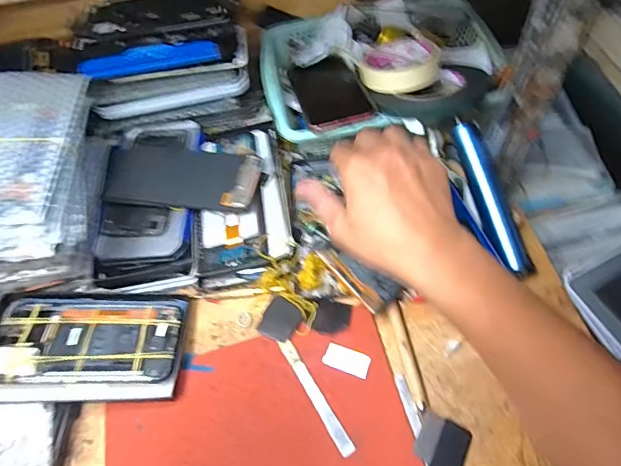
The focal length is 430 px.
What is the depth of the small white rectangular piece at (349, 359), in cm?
39.9
